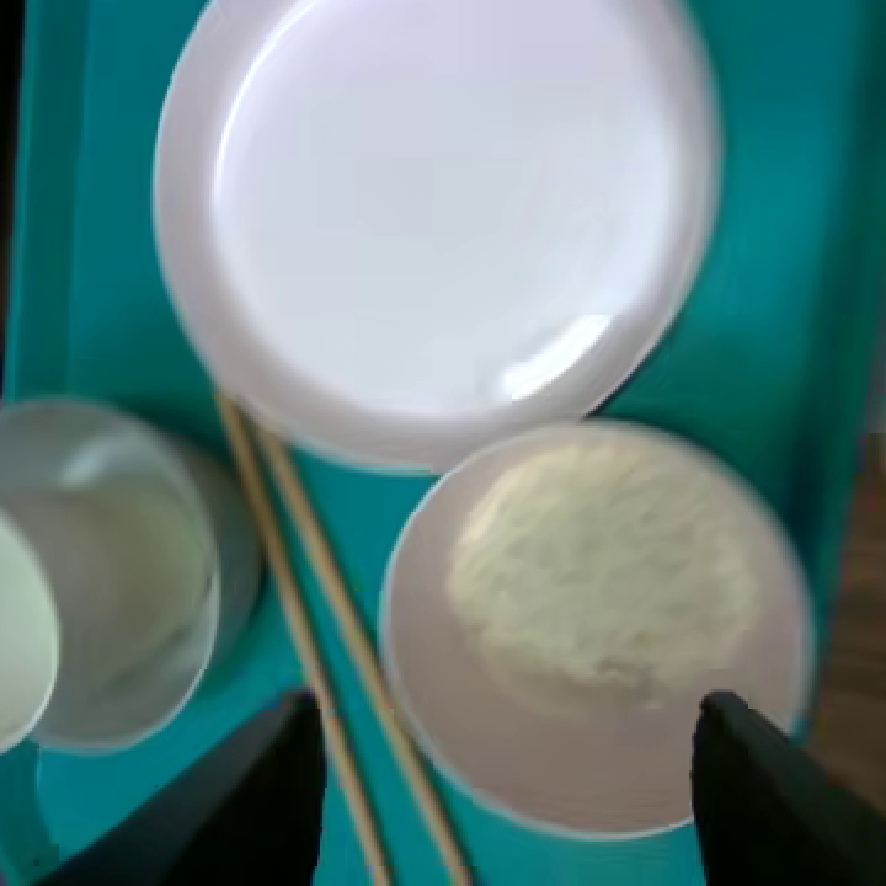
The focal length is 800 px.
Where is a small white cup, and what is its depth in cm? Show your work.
Location: (23, 589)
Endpoints: (28, 494), (31, 730)
Apparent span = sqrt((31 - 28)^2 + (730 - 494)^2) = 236 px
Real span: about 6.7 cm
Distance = focal length * real span / apparent span = 800 * 6.7 / 236 = 22.7 cm
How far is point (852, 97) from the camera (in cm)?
24.0
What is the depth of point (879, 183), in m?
0.238
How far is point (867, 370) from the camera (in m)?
0.242
